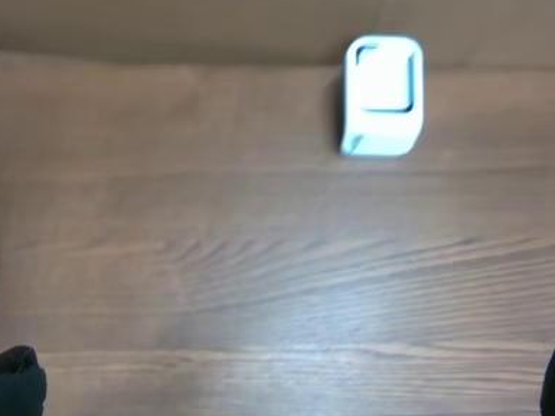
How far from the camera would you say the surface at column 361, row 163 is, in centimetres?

59.4 centimetres

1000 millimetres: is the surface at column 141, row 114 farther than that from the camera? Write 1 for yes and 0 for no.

0

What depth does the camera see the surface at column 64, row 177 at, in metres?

0.562 metres

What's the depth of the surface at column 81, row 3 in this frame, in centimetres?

58.0 centimetres

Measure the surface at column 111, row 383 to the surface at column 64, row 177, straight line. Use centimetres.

24.9 centimetres

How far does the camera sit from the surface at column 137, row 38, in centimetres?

63.2 centimetres

